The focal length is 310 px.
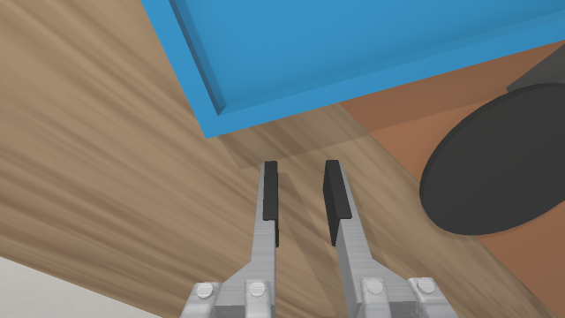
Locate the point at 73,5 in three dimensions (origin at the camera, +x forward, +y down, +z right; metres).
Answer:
(0.098, -0.049, -0.067)

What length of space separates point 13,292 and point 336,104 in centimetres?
198.6

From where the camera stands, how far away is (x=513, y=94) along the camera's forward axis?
12.9cm

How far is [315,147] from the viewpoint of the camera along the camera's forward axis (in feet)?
0.453

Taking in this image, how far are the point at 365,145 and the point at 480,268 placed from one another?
14.2cm

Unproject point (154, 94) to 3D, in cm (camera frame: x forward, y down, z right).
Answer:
(11.7, -2.5, -4.9)

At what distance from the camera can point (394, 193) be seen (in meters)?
0.159

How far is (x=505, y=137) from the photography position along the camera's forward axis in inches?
5.48

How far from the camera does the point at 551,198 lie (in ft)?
0.544

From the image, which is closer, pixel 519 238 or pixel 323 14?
pixel 323 14

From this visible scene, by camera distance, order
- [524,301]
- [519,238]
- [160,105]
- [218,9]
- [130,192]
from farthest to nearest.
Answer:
1. [524,301]
2. [519,238]
3. [130,192]
4. [160,105]
5. [218,9]

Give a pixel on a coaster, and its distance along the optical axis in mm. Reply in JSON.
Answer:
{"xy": [499, 163], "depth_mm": 148}

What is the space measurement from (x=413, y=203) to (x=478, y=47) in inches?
3.37

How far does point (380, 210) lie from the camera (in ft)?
0.544

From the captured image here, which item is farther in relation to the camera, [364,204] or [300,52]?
[364,204]

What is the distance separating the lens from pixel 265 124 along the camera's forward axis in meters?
0.129

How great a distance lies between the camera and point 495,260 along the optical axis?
0.203 m
